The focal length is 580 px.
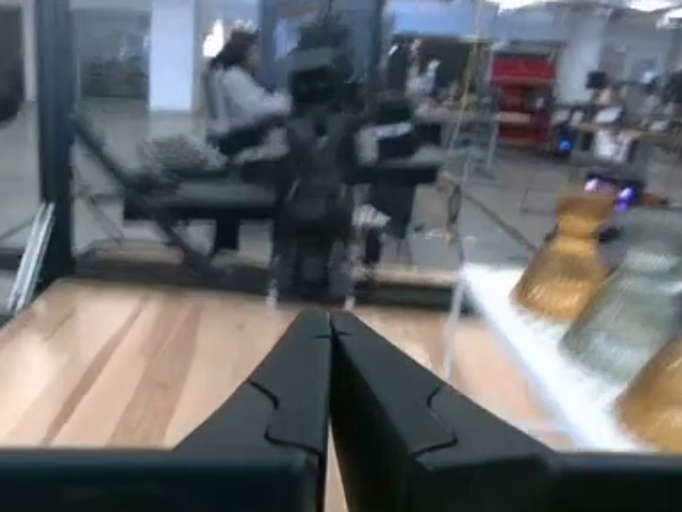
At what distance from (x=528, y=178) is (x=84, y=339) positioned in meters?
4.92

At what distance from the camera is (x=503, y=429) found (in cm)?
6.6

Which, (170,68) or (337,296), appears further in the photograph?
(170,68)

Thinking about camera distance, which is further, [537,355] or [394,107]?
[394,107]

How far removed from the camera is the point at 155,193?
102.5 centimetres

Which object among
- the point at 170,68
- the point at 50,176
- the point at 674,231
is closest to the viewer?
the point at 674,231

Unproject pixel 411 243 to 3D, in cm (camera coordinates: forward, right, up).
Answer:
(383.4, 44.9, 8.5)

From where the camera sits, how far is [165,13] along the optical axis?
4057 mm

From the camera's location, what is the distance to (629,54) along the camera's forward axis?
4.82 metres

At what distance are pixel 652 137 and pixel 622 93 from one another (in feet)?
1.46

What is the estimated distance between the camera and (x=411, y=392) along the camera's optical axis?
7.3 cm

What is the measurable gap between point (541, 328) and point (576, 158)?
5.03 meters

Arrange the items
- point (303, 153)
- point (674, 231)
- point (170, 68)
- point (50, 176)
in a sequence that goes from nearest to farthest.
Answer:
point (674, 231), point (303, 153), point (50, 176), point (170, 68)

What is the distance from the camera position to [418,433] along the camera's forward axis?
0.06 meters

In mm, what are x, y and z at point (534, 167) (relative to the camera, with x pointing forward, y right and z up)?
(5070, 1622, 760)

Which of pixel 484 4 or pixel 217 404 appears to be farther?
pixel 484 4

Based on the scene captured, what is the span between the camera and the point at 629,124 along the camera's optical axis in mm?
4930

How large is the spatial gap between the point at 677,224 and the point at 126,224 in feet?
2.86

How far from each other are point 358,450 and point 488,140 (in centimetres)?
516.0

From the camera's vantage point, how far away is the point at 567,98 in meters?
4.93

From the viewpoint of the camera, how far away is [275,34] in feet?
4.59

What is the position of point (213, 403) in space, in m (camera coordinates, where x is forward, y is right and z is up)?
(0.540, -0.122, -0.139)

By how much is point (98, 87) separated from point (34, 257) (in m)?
3.95
